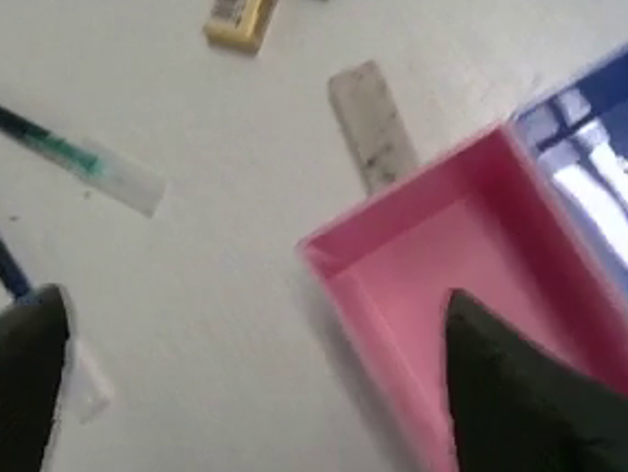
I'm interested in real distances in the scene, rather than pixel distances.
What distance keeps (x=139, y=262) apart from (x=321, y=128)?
0.09 metres

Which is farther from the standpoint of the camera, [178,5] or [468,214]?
[178,5]

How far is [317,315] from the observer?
0.34m

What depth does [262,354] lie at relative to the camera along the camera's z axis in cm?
33.7

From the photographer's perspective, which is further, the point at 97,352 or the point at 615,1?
the point at 97,352

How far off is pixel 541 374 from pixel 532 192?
164mm

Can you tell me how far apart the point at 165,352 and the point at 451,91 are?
0.15 m

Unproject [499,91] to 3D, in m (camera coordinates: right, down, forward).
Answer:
(0.071, -0.056, 0.332)

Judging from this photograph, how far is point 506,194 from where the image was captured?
1.036ft

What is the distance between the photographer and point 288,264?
340mm

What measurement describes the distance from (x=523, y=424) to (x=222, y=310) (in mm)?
248

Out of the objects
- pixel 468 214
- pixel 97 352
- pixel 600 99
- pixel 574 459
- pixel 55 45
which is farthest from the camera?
pixel 55 45

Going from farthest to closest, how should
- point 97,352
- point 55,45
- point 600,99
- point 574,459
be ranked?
point 55,45, point 97,352, point 600,99, point 574,459

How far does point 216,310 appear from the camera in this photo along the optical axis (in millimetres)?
343

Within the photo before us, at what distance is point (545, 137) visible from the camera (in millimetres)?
302

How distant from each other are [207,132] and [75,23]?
0.08 m

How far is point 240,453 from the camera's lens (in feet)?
1.09

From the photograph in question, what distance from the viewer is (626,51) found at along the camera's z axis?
254 mm

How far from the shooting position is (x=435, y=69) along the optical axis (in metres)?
0.34

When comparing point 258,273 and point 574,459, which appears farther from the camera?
point 258,273

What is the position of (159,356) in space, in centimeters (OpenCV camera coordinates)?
(-6.2, 4.8, 34.6)

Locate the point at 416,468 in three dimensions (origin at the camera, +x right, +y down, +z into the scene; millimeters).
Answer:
(37, 86, 320)

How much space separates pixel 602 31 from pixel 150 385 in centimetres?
22.3
